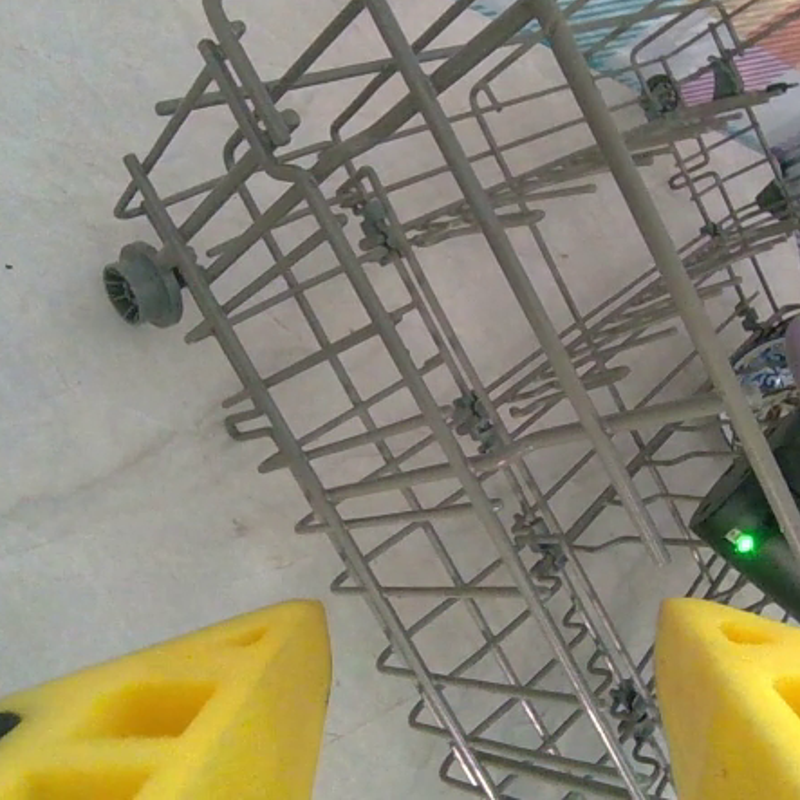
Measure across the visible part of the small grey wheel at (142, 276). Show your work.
Actual span ≈ 3.2 cm
Endpoints: (142, 242), (142, 322)
Apparent span = 322 − 242 = 80 px
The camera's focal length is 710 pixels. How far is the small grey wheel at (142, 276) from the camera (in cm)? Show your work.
Distance = focal length × actual span ÷ apparent span = 710 × 3.2 ÷ 80 = 28.4 cm
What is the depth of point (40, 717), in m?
0.062
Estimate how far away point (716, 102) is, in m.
0.561
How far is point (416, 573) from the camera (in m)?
0.361
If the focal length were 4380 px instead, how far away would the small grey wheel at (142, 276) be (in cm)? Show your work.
Distance = focal length × actual span ÷ apparent span = 4380 × 3.2 ÷ 80 = 175.2 cm
